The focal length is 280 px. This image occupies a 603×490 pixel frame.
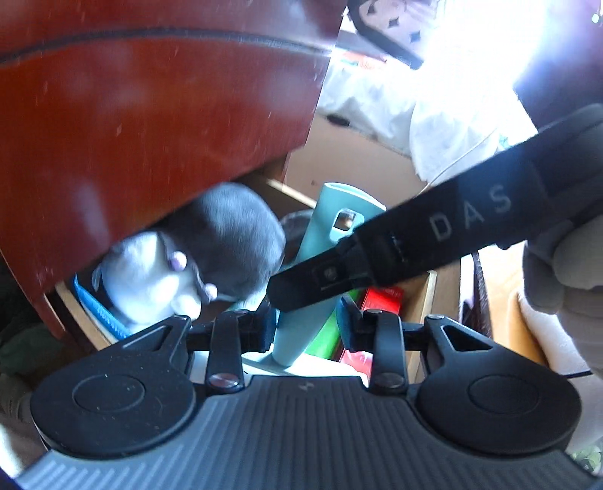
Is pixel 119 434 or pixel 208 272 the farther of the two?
pixel 208 272

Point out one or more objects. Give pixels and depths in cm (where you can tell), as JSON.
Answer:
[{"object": "plush", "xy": [226, 241], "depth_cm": 28.2}, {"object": "cardboard box", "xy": [351, 158]}]

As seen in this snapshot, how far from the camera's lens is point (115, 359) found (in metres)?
0.061

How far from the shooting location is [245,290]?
287 mm

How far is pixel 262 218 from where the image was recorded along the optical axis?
323mm

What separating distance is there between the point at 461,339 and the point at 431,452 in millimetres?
54

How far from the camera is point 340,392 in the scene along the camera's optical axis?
0.197 feet

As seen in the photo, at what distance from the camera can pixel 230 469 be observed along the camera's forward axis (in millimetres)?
38

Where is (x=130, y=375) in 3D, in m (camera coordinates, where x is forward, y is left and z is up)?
(0.057, 0.045, -0.032)

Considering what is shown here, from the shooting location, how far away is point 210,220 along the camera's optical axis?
279 millimetres

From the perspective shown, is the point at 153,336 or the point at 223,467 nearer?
the point at 223,467

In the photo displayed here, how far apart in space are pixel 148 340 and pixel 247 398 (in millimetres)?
46

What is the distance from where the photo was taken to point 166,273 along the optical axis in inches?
9.25

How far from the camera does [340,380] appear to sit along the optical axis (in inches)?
2.55

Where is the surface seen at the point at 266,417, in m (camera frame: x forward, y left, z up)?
(0.052, 0.008, -0.036)

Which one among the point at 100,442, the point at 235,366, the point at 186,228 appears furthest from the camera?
the point at 186,228

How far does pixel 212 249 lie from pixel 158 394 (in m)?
0.232
